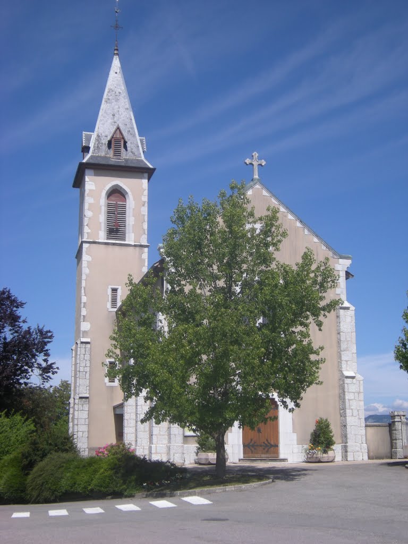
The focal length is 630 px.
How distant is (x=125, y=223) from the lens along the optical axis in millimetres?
33438

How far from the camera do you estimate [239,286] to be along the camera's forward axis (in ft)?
59.6

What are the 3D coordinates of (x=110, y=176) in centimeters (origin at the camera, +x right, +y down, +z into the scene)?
(-502, -510, 3384)

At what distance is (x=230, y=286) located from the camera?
59.3ft

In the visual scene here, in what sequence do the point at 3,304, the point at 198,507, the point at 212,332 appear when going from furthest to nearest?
the point at 3,304, the point at 212,332, the point at 198,507

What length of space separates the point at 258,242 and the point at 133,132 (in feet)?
64.0

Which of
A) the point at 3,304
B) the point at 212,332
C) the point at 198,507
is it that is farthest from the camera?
the point at 3,304

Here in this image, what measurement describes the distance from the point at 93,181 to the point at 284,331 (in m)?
19.7

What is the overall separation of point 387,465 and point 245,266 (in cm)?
829

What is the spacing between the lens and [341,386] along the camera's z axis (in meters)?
23.9

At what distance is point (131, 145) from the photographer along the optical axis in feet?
115

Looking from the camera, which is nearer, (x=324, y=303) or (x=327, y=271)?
(x=327, y=271)

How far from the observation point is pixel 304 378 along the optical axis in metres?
16.6

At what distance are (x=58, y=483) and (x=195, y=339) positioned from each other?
5.36m

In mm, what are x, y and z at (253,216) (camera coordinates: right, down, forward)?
(1420, -1605, 18281)

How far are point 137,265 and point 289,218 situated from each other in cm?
1042

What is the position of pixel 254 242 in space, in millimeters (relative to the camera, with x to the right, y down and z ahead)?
(1441, -846, 18156)

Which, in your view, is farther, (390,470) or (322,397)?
(322,397)

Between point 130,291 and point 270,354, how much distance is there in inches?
173

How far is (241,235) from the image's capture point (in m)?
17.6

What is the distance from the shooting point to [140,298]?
17906 mm

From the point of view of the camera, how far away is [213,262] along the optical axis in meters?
18.0

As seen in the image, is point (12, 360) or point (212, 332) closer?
point (212, 332)
